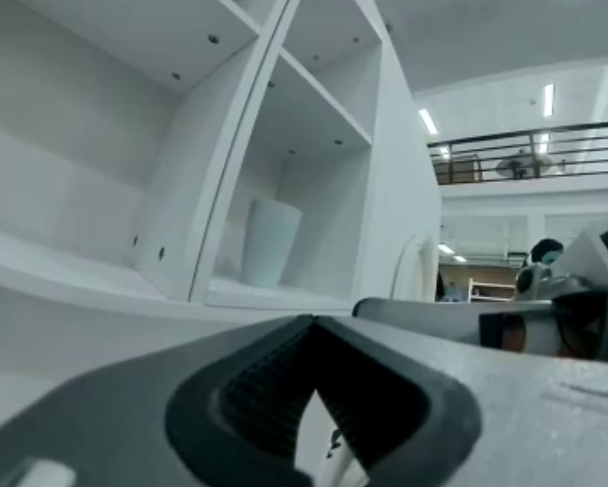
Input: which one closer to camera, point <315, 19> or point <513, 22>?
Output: Point <315, 19>.
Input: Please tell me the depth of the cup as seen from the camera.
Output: 0.36 m.
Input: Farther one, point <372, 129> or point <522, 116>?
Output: Point <522, 116>.
